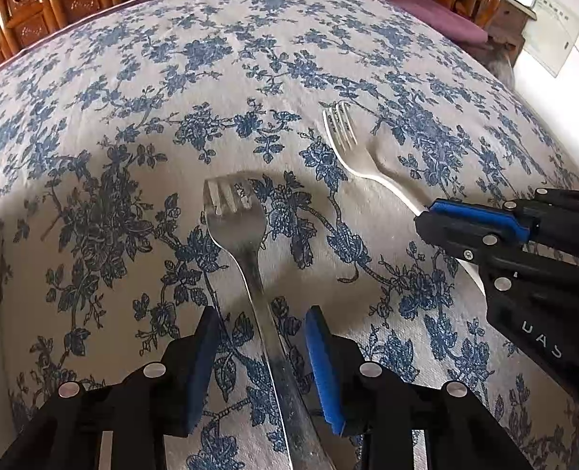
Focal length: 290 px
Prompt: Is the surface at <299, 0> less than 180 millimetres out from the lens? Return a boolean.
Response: false

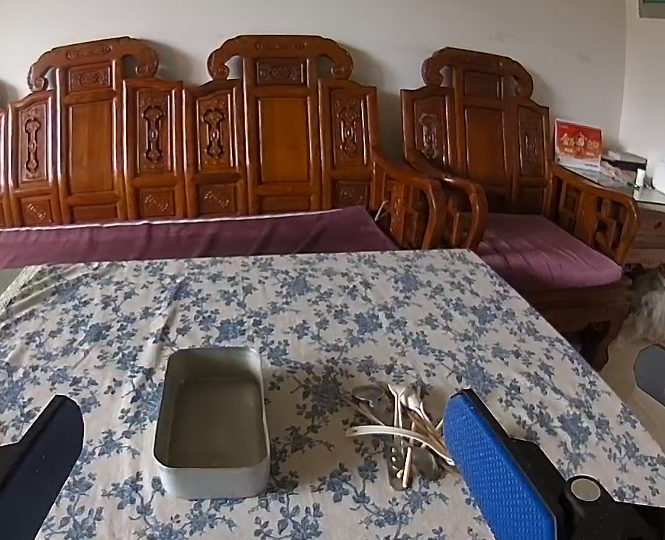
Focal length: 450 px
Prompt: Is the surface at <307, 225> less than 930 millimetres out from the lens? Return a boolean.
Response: false

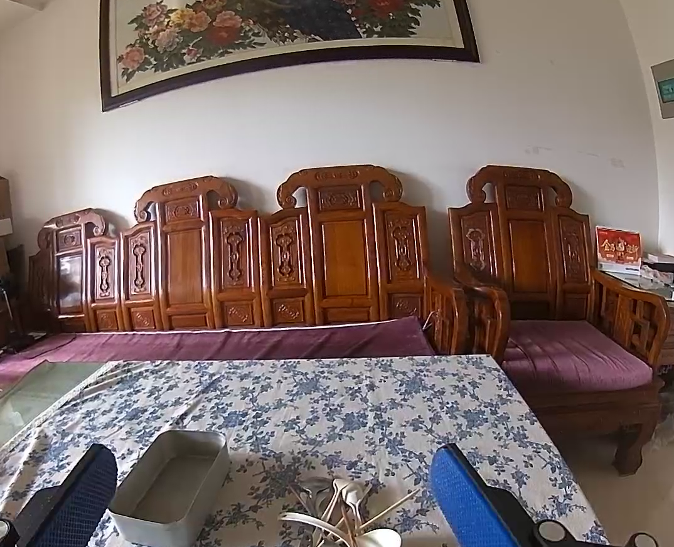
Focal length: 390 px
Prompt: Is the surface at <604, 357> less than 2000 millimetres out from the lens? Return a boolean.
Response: true

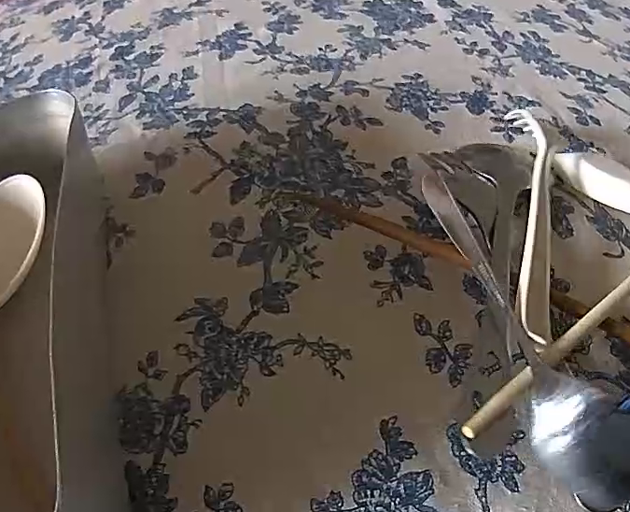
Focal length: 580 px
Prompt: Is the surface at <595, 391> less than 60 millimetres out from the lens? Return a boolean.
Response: false

